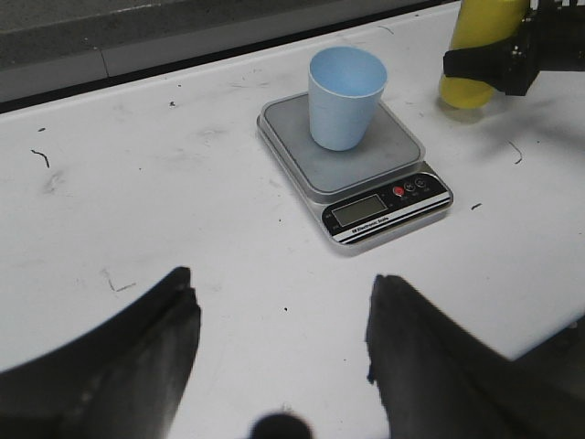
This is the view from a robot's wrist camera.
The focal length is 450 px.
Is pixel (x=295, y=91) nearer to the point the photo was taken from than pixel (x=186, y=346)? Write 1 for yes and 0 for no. 0
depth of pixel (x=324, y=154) Maybe 47 centimeters.
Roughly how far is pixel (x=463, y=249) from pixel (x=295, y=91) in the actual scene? Approximately 29 centimeters.
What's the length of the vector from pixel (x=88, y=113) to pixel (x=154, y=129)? It comes to 8 centimeters.
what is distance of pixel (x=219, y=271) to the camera It's roughly 42 centimeters from the lens.
